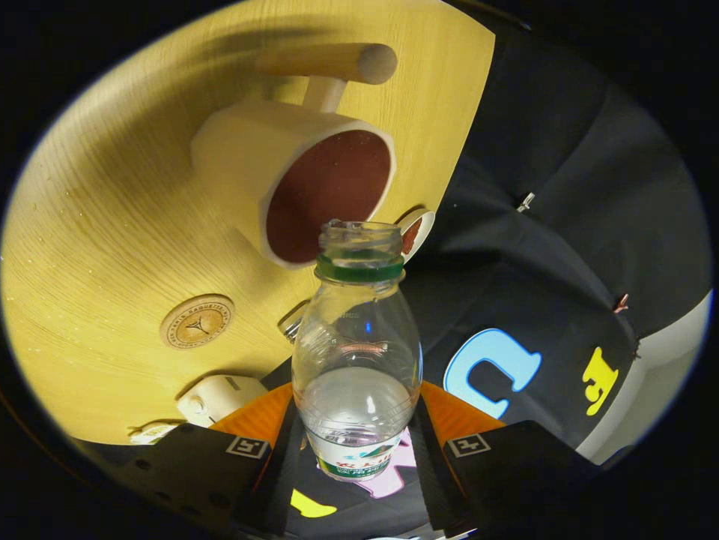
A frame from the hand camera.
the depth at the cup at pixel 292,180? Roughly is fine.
149 mm
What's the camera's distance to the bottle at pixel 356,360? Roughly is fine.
91 mm
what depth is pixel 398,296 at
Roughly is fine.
100 mm
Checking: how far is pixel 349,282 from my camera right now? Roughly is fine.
90 mm
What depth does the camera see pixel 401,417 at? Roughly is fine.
93 mm
